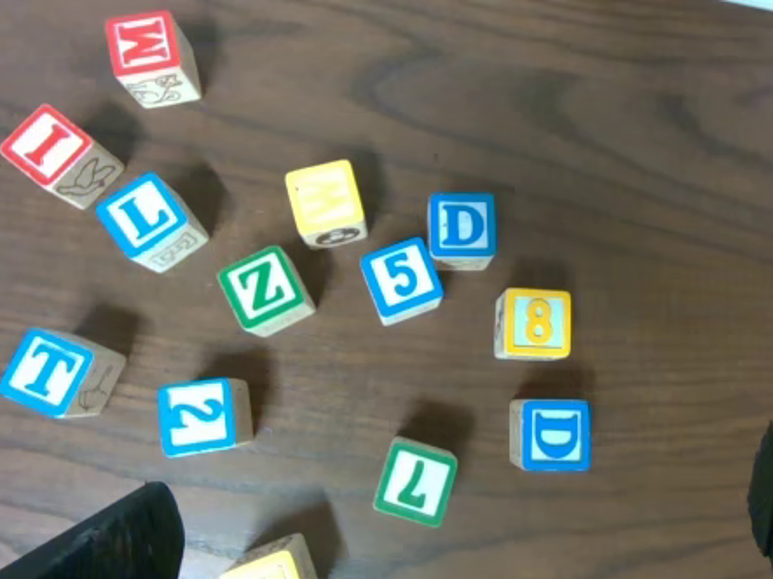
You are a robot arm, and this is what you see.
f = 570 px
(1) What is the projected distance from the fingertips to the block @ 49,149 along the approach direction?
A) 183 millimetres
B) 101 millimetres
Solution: A
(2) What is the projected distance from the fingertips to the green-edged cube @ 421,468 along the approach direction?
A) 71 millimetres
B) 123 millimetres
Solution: B
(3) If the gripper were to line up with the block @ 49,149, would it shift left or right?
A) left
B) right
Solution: A
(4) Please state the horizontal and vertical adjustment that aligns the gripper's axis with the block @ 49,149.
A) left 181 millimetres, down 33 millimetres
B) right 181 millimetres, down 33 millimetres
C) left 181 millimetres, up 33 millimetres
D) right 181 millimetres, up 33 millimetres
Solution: C
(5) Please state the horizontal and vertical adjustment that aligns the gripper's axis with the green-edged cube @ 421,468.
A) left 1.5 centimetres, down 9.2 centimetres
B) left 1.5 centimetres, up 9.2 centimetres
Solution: A
